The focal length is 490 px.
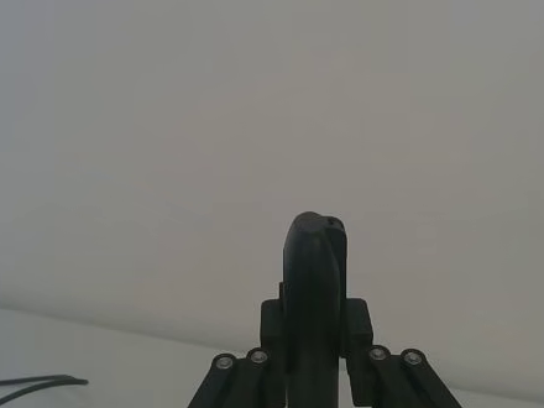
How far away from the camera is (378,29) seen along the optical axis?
43.7cm

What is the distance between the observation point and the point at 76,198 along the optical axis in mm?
598

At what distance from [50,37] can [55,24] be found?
0.016 meters

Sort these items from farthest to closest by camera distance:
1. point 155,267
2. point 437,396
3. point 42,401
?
point 155,267 > point 42,401 > point 437,396

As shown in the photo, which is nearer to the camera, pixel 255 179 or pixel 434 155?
pixel 434 155

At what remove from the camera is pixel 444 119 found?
1.448 ft

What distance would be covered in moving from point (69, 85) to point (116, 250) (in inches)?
7.83

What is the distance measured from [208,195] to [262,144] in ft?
0.292

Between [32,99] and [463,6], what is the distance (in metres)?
0.474

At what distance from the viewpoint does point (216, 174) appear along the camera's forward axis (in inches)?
20.86

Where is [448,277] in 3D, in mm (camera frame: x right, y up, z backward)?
(179, -75, -484)

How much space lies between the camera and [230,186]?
529 mm

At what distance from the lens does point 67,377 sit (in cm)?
51.5

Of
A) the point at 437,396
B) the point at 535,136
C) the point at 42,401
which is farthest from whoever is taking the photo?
the point at 42,401

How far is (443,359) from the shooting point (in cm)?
51.2

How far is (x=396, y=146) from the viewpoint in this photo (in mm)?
462

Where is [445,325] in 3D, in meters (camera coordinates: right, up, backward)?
(0.183, -0.128, -0.500)

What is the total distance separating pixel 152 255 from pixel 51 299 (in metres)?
0.184

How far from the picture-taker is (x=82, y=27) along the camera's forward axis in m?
0.528

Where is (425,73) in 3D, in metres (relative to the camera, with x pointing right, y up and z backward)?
(0.140, 0.118, -0.435)

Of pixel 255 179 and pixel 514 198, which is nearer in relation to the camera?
pixel 514 198

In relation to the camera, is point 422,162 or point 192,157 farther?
point 192,157

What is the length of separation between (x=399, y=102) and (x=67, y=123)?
0.374m
